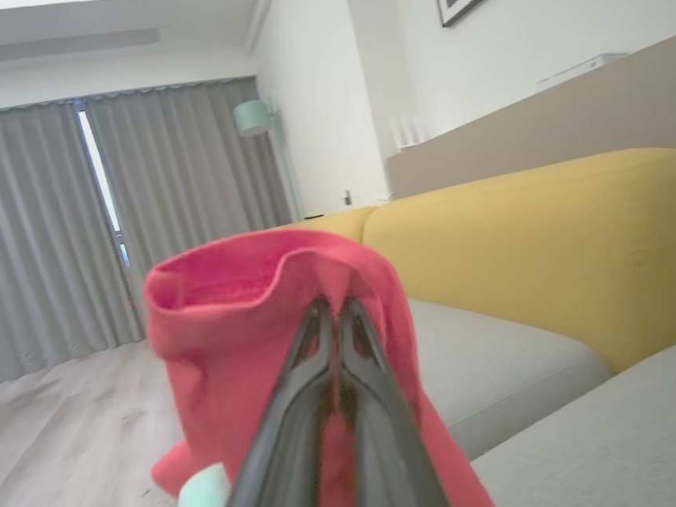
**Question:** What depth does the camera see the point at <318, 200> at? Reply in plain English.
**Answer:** The distance between the lens and the point at <318, 200> is 2.93 m.

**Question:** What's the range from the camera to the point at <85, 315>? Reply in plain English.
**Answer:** The distance from the camera to the point at <85, 315> is 3.08 m.

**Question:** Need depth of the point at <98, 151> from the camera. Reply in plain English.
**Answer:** The point at <98, 151> sits 3.14 m from the camera.

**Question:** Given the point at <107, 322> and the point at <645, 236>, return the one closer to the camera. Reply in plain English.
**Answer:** In this photo, of the point at <107, 322> and the point at <645, 236>, the one closer to the camera is the point at <645, 236>.

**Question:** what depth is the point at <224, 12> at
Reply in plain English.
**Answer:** The point at <224, 12> lies at roughly 2.98 m from the camera.

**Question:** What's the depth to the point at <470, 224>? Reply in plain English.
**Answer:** The depth of the point at <470, 224> is 1.05 m.

